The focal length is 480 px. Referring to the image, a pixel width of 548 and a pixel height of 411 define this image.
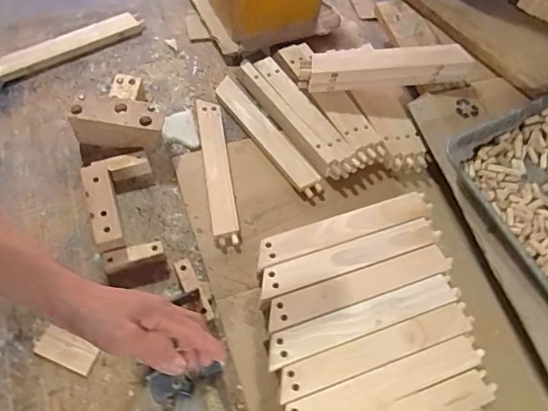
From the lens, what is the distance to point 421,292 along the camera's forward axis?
69.5 cm

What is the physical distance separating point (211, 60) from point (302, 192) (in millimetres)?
341

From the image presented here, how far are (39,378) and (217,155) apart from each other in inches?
17.52

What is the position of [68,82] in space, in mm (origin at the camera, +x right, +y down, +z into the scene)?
(-396, -236, 929)

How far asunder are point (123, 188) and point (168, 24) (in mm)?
392

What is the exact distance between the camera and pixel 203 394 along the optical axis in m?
0.61

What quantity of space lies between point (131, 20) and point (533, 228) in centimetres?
83.7

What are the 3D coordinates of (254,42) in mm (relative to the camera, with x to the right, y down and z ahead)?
(-44, -366, 1078)

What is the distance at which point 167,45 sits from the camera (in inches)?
38.67

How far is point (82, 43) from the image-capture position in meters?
0.96

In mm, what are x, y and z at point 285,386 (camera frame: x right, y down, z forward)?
(15, 233, 623)

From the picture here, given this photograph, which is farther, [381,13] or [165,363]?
[381,13]

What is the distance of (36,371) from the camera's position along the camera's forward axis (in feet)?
2.30

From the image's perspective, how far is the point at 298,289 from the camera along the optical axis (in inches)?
26.62

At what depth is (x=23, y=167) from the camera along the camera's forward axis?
0.84 meters

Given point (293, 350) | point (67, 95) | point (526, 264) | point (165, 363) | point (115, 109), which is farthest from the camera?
point (67, 95)

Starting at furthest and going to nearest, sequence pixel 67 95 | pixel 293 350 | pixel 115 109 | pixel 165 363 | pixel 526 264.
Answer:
pixel 67 95
pixel 115 109
pixel 526 264
pixel 293 350
pixel 165 363

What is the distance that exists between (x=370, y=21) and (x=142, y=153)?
586mm

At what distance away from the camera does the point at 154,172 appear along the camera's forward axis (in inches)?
33.69

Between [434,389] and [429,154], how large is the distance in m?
0.42

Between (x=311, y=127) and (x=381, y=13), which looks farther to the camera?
(x=381, y=13)

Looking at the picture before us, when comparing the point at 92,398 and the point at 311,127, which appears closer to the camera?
the point at 92,398

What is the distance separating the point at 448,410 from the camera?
617 mm
